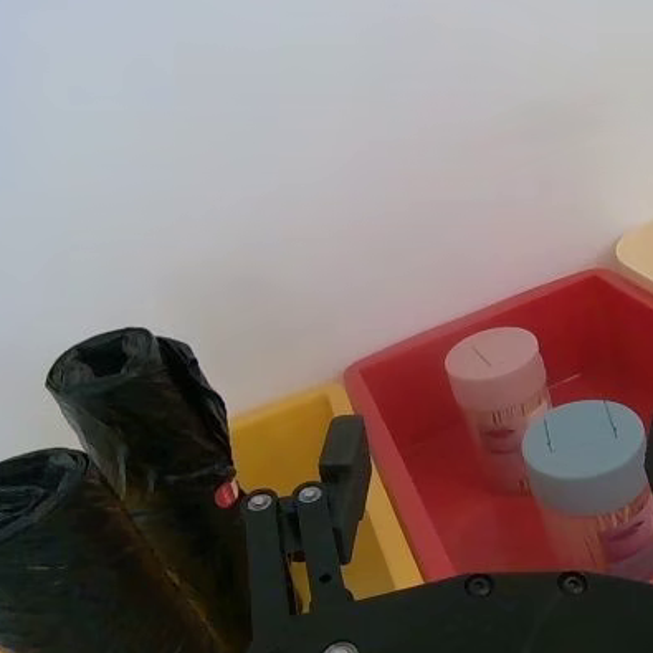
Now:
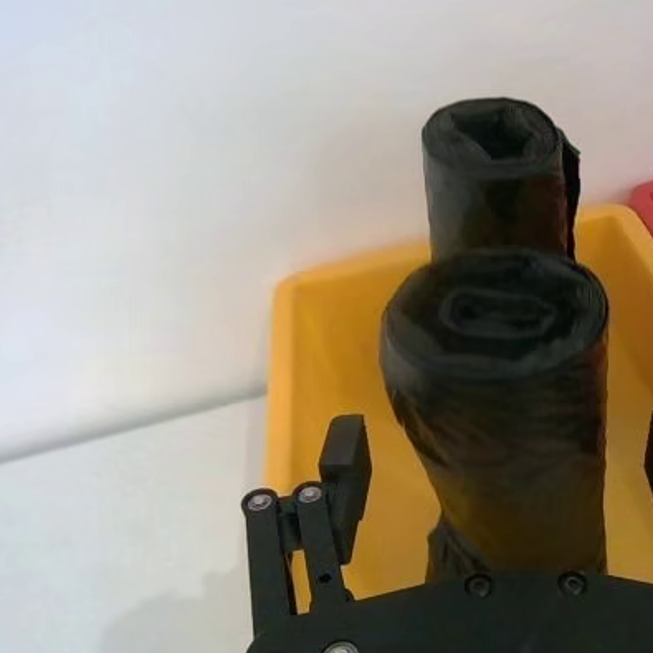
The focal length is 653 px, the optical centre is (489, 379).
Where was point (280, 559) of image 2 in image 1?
on the gripper
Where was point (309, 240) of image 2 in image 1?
hidden
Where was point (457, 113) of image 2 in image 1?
[83, 346]
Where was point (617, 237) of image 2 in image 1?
[331, 410]
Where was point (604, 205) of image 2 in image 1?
[320, 386]
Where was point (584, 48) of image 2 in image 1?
[260, 268]
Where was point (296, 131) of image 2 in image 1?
[6, 375]
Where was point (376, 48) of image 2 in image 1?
[67, 300]
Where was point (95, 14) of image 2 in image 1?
out of view
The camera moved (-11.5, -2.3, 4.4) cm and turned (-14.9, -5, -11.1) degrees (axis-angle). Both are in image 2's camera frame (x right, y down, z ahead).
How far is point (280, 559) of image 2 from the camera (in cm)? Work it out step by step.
Match in image 1: it moves with the camera, so can't triangulate
Depth: about 13.9 cm
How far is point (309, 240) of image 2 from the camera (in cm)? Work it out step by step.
Match in image 1: hidden, so can't triangulate
Depth: about 31.5 cm
